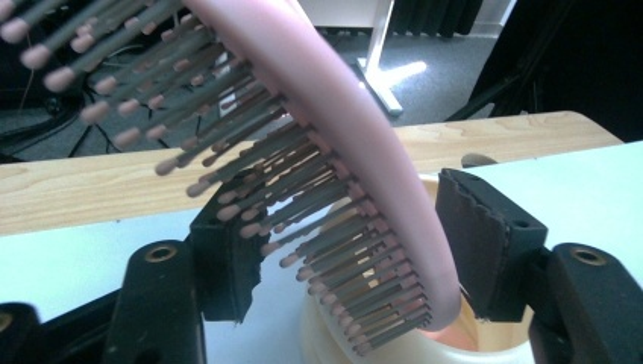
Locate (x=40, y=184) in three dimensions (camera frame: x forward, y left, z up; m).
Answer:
(0.266, 0.229, -0.002)

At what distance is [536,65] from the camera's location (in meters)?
1.21

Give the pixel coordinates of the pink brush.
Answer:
(334, 152)

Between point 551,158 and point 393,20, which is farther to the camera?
point 393,20

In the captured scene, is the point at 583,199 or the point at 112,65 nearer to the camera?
the point at 583,199

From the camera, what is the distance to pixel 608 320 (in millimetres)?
52

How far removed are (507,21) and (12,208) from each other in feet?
4.77

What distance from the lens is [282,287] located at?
0.21 metres

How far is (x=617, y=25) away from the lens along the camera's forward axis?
1002mm

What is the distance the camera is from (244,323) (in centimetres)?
19.4

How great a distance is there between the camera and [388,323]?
0.261 ft

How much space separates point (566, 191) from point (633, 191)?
0.08m

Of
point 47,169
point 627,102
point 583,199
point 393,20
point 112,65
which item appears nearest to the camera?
point 47,169

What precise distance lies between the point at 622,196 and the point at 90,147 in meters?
1.36

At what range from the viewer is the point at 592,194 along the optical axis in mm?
323

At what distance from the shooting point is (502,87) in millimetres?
1303

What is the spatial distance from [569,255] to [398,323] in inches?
1.56

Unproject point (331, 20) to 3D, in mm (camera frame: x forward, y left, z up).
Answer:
(1506, -45, 744)
